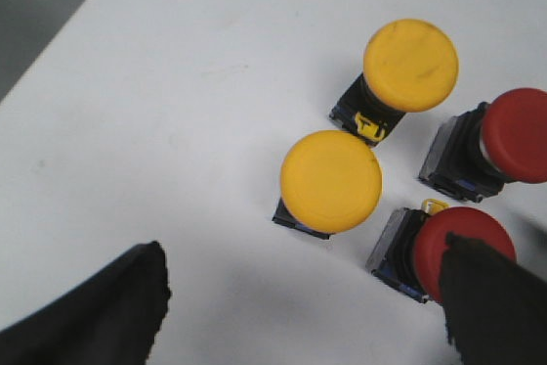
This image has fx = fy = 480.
(1) Does the yellow button near column 329, row 170 have a width below 7.5 cm? Yes or no?
Solution: yes
(2) Judging by the photo, is the yellow button near column 329, row 170 more to the left or more to the right than the red-capped button near column 527, row 129?
Solution: left
